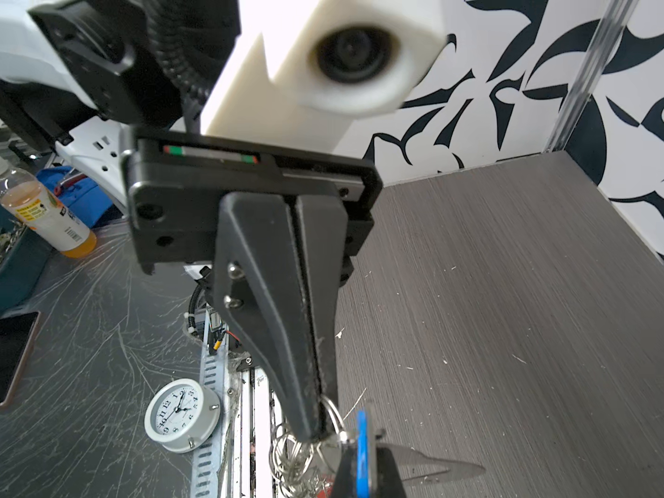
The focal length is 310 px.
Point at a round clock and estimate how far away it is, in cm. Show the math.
Pixel: (182, 412)
Endpoints: (153, 397), (211, 433)
Apparent size = sqrt((211 - 153)**2 + (433 - 397)**2) = 68 px
Physical size ~ 9.5 cm
Depth = focal length * physical size / apparent size = 310 * 9.5 / 68 = 43.3 cm
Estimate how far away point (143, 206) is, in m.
0.103
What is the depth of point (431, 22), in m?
0.067
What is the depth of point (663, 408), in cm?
45.0
